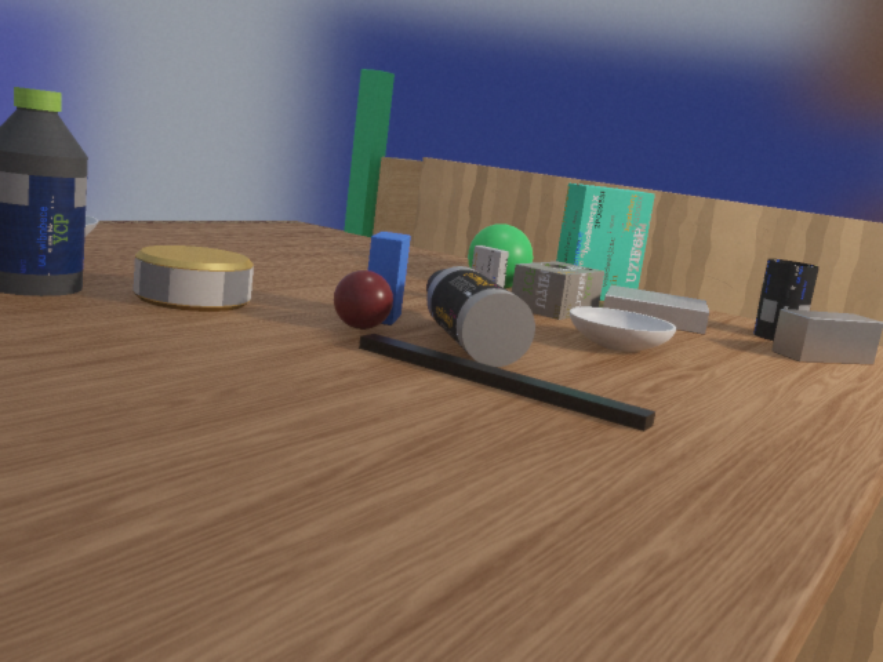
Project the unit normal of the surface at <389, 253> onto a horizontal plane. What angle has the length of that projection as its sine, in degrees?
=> 90°
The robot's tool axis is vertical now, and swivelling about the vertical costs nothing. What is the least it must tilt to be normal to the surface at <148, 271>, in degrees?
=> 90°
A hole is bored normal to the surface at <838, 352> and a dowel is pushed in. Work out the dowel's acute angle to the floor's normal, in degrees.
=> 90°
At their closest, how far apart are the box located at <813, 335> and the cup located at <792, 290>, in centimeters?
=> 3.4 cm
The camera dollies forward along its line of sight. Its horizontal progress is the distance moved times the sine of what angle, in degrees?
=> 78°
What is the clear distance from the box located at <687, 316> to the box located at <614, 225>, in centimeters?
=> 2.4 cm
